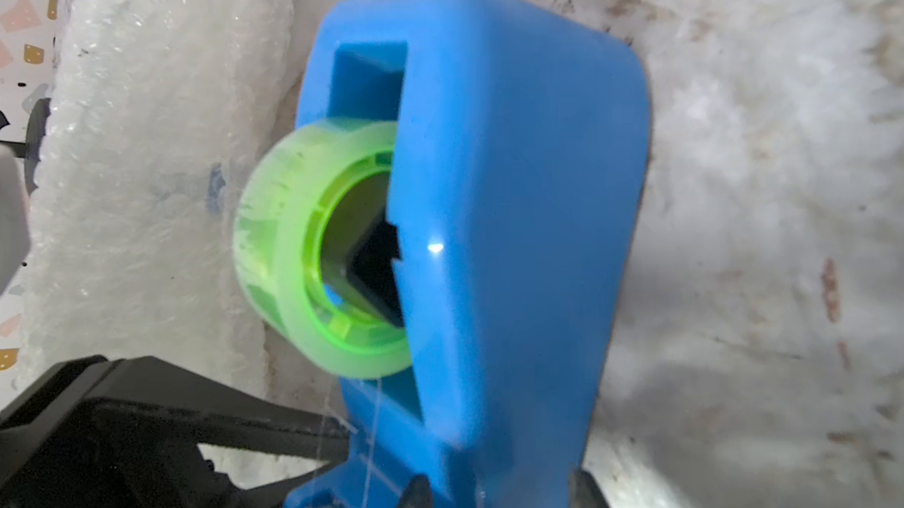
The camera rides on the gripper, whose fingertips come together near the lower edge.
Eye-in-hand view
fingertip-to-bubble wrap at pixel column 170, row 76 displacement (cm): 12.6 left, 4.5 up, 12.9 forward
